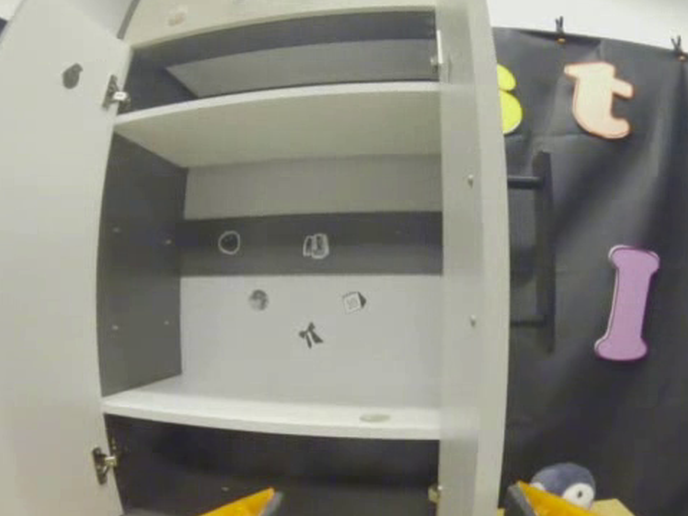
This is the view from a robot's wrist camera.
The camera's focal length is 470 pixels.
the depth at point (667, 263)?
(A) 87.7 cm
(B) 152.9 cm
A
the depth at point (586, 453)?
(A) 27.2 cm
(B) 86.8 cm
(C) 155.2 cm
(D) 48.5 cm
B
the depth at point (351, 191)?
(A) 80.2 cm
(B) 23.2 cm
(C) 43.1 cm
A
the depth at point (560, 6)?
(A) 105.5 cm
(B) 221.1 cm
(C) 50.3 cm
A
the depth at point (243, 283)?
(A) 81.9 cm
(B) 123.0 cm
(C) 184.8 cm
A
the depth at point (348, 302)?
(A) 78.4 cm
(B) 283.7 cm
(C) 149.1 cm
A
